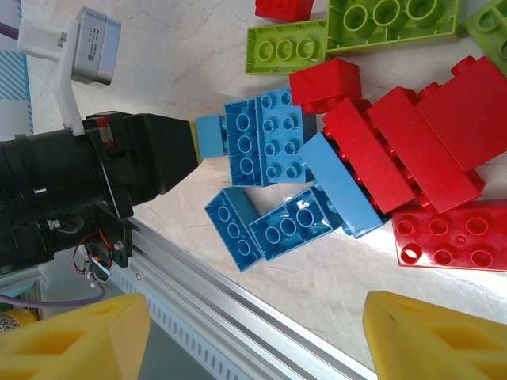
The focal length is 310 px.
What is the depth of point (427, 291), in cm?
18.6
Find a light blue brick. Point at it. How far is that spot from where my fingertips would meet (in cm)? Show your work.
Where the fingertips would meet: at (254, 308), depth ~ 9.3 cm
Light blue brick: at (231, 213), depth ~ 25.3 cm
Ahead = object depth - fingertip depth = 25.3 - 9.3 = 16.0 cm
Right of the fingertips ~ -1.6 cm
Down from the fingertips ~ -1.7 cm
Distance = sqrt(ahead**2 + right**2 + down**2) = sqrt(16.0**2 + (-1.6)**2 + (-1.7)**2) = 16.2 cm
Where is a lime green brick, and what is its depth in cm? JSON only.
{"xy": [286, 47], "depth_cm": 20.9}
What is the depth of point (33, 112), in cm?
56.8
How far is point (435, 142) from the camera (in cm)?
14.4
